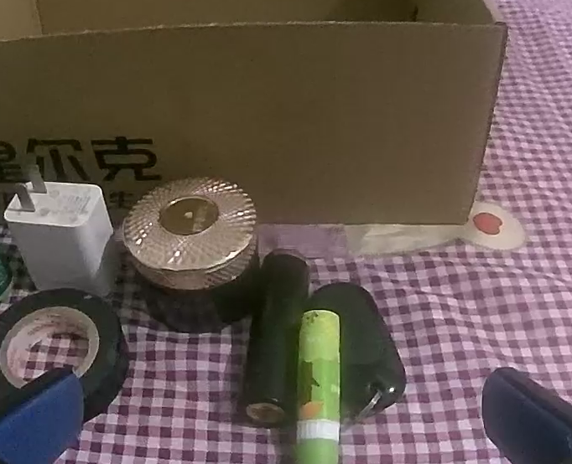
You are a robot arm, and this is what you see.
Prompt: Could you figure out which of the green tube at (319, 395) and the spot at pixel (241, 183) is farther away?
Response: the spot at pixel (241, 183)

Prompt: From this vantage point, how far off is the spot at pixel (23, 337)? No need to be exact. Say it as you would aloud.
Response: twenty-five centimetres

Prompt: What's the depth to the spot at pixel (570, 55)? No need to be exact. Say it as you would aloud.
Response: forty-four centimetres

